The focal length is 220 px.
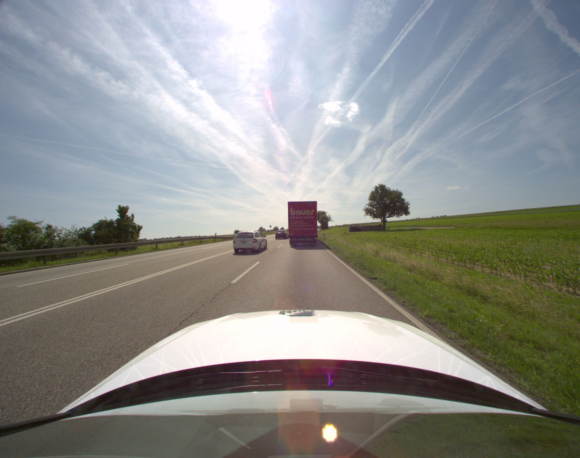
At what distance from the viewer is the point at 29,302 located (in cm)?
497

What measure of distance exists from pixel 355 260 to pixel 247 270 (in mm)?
4713

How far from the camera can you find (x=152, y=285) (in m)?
6.09

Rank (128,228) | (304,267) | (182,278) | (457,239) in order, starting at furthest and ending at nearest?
(457,239) → (128,228) → (304,267) → (182,278)

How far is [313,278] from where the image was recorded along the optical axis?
664 cm

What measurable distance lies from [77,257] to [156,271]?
10.3 meters

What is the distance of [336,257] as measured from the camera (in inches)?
445

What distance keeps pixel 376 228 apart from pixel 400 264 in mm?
50725

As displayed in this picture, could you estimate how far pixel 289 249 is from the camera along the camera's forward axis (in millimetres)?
16662

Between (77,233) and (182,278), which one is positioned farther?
(77,233)

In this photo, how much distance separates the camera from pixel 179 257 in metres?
12.7

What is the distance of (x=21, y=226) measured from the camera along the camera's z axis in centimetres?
1230

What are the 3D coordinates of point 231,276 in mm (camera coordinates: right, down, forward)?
(-2052, 1575, 7054)

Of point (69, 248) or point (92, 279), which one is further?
point (69, 248)

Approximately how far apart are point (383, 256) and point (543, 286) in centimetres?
574

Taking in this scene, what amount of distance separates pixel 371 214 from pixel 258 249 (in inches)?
1834

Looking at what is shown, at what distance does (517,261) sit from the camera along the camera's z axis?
31.6 ft

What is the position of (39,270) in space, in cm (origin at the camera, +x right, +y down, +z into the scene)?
(-1116, 187, 952)

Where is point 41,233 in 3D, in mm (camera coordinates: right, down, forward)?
(-14847, 354, 12733)

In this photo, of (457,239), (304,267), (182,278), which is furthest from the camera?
(457,239)

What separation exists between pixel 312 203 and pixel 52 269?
51.7ft

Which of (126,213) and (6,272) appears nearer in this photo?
(6,272)

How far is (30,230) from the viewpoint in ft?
40.7
